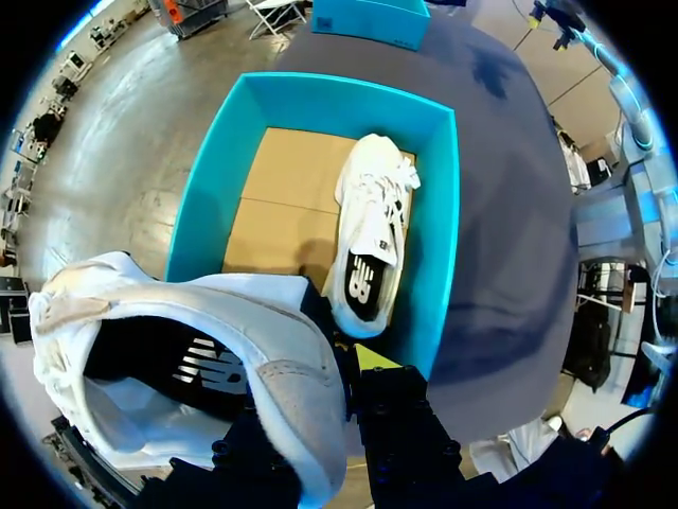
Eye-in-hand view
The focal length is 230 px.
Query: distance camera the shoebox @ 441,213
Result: That's 243 millimeters.
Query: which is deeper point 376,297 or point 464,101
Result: Point 464,101 is farther.
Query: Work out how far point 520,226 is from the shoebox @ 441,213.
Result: Approximately 319 millimeters.
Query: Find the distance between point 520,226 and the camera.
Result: The camera is 376 millimeters from point 520,226.
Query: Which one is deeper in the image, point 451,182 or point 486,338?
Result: Point 486,338 sits farther back.
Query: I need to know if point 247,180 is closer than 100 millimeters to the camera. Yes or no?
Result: No
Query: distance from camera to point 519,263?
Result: 369 millimeters, roughly.
